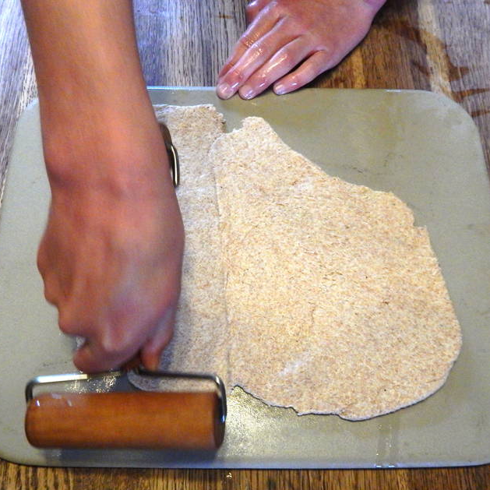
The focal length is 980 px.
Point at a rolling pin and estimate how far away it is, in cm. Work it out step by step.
Position in the image: (126, 416)
Edge pixels: (25, 416), (224, 416)
Size in the image = 224 - 25 = 199 px
Actual size ~ 11.6 cm
Distance from the camera = focal length * actual size / size in the image = 980 * 11.6 / 199 = 57.1 cm
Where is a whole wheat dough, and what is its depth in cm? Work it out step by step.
Position in the image: (303, 279)
Edge pixels: (158, 111), (420, 398)
Size in the image = sqrt((420 - 158)**2 + (398 - 111)**2) = 389 px
Actual size ~ 26.2 cm
Distance from the camera = focal length * actual size / size in the image = 980 * 26.2 / 389 = 66.0 cm
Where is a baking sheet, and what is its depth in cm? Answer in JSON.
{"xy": [259, 431], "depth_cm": 62.4}
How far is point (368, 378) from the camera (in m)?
0.633
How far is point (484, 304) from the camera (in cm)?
66.9
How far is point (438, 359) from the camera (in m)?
0.641
